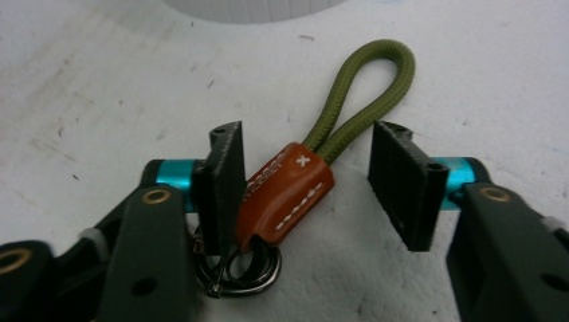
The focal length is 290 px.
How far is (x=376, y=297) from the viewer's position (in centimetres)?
9.1

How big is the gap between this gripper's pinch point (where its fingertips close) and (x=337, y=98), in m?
0.033

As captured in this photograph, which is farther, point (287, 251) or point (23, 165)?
point (23, 165)

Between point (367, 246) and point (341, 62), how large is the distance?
0.081 meters

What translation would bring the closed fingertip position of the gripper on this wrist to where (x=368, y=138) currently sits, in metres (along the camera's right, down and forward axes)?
(0.024, -0.015, 0.002)

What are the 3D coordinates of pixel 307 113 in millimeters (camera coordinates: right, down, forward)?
(10, -20, 123)

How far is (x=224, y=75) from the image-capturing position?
0.451ft

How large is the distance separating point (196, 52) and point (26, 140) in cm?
9.0

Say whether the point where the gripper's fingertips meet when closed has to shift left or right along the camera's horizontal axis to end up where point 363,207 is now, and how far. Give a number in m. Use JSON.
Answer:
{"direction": "right", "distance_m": 0.019}

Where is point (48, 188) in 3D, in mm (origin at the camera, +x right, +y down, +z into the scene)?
(-100, 12, 123)

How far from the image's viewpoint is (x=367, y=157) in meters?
0.111

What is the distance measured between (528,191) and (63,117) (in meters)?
0.196

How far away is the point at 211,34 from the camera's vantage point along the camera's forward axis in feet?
0.494

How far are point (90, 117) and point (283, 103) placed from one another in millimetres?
92

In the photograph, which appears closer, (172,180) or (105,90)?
(172,180)

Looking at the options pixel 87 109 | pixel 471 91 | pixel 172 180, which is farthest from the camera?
pixel 87 109

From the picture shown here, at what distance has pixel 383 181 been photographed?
8.9 cm

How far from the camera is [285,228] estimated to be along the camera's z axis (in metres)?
0.095

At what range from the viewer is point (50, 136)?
13.6 cm

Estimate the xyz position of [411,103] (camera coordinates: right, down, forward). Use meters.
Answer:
(0.052, -0.023, 0.119)

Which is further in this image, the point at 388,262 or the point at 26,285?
the point at 388,262

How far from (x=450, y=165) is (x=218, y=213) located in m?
0.061

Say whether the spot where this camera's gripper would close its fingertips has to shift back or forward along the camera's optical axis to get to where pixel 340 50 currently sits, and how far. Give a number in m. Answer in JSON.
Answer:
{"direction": "forward", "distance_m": 0.023}

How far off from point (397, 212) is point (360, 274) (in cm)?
2.7

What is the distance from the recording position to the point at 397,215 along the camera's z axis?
3.18 inches

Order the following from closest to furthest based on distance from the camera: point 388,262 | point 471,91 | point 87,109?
point 388,262 → point 471,91 → point 87,109

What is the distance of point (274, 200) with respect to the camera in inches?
3.67
